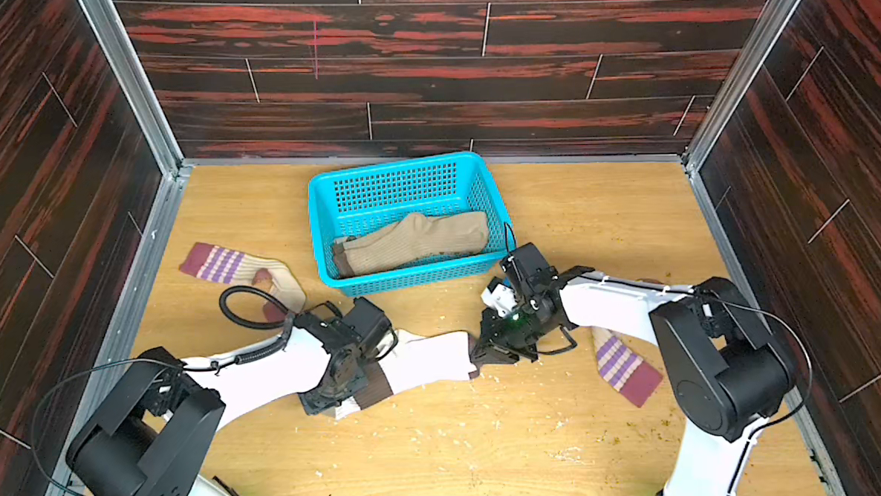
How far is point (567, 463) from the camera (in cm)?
83.3
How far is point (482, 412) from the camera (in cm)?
87.9
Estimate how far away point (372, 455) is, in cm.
83.6
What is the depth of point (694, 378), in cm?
50.6
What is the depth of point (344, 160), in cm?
122.7
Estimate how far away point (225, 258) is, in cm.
106.2
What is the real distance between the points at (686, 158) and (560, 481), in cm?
79.9
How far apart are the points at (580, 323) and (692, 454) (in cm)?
18.5
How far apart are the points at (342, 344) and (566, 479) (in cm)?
43.1
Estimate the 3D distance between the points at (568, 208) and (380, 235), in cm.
40.5
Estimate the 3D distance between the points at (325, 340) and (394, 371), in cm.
29.8
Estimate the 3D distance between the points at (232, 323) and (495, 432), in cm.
44.2
